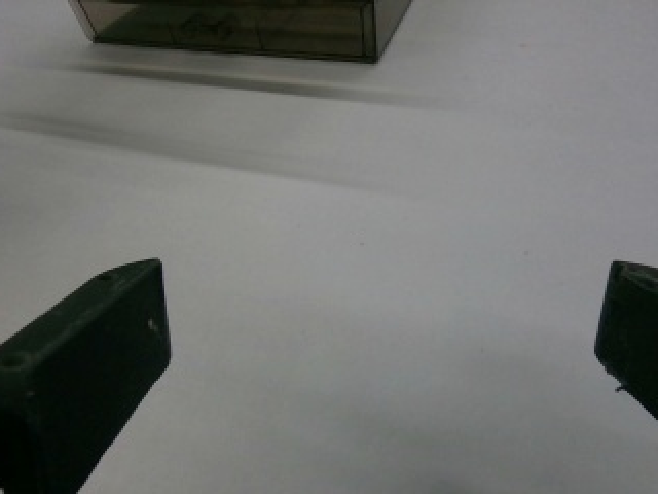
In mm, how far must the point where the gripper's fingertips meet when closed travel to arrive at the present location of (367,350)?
54

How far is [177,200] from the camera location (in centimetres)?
22.2

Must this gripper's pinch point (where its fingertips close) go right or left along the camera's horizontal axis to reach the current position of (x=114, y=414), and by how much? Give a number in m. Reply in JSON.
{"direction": "left", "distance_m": 0.046}

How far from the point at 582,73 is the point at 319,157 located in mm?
162

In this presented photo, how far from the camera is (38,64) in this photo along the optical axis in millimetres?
343

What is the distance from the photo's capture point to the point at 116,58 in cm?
33.3

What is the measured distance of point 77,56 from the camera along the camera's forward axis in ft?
1.130

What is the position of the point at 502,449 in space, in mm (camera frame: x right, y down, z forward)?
(52, 60, 131)

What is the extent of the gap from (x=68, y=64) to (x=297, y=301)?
0.948 feet

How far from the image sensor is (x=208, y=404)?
0.152 metres

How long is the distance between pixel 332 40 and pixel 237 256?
0.166m

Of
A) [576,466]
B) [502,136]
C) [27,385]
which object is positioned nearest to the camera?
[27,385]

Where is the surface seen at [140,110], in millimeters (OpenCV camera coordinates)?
(-117, -86, 281)

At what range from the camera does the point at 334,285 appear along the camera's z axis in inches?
6.98

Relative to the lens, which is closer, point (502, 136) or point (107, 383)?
point (107, 383)

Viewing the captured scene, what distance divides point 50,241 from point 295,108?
0.145 m

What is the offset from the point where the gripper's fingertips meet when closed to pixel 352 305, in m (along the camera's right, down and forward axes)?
(-0.003, 0.016, 0.058)

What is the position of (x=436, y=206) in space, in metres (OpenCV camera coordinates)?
(0.048, -0.018, 0.198)

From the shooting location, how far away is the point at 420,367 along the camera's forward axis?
0.494 feet

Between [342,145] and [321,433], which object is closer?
[321,433]

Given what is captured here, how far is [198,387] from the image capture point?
0.156 meters

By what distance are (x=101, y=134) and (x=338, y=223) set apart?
0.165 m

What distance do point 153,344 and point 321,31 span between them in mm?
250

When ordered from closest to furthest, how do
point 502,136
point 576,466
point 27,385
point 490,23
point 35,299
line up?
1. point 27,385
2. point 576,466
3. point 35,299
4. point 502,136
5. point 490,23

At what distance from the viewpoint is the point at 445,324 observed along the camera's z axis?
0.525ft

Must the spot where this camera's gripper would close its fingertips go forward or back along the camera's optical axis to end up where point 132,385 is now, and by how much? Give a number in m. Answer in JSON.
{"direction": "back", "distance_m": 0.034}

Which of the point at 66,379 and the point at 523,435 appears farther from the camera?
the point at 523,435
